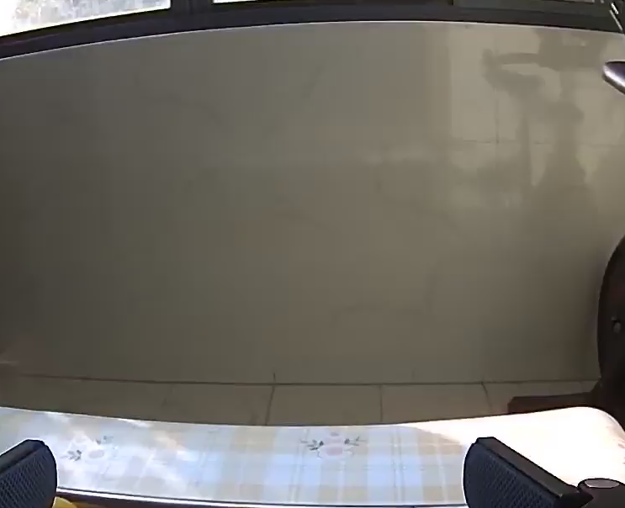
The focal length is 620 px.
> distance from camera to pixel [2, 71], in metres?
1.56
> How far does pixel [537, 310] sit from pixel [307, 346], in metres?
0.65
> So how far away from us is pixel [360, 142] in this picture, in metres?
1.56
